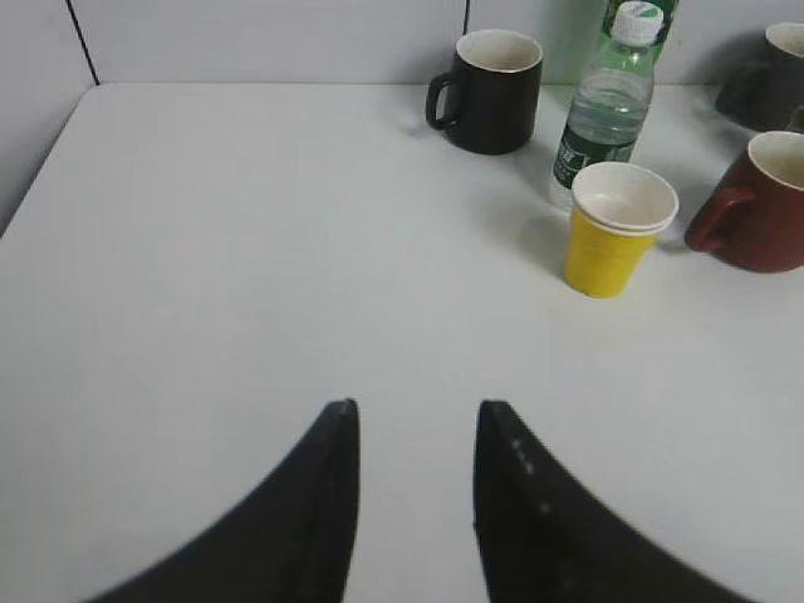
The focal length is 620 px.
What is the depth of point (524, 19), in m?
0.642
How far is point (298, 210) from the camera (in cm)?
52.7
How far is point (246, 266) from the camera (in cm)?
47.8
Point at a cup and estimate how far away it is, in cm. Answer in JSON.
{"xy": [493, 84], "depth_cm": 55.0}
